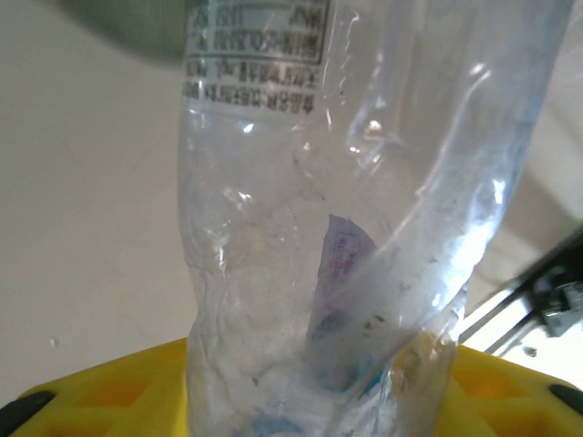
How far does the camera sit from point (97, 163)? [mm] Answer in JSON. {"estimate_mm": 242}
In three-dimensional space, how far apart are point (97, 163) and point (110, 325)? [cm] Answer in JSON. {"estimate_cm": 11.0}
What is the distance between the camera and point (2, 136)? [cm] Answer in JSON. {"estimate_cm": 22.5}
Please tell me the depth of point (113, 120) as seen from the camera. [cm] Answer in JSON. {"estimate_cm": 24.8}
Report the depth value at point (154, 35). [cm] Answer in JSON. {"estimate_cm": 25.8}
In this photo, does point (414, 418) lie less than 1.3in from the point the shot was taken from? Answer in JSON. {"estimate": false}
